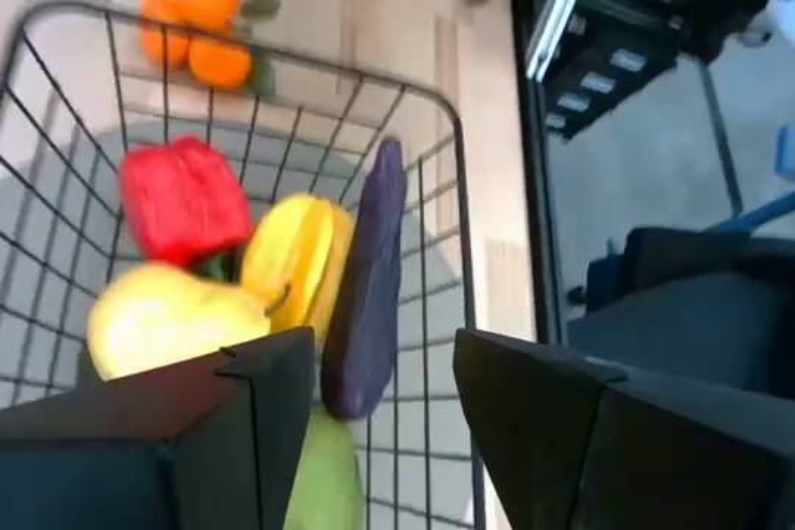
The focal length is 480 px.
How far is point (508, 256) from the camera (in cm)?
41.1
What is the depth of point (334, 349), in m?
0.253
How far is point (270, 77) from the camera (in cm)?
37.7
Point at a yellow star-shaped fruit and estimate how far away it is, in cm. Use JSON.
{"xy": [295, 264], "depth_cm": 28.1}
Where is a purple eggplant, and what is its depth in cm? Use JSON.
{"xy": [365, 295], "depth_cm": 25.2}
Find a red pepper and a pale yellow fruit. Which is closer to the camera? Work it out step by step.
Red pepper: at (178, 198), depth ≈ 25.5 cm
Pale yellow fruit: at (165, 324), depth ≈ 22.5 cm
Comparison: 22.5 < 25.5
Closer: pale yellow fruit
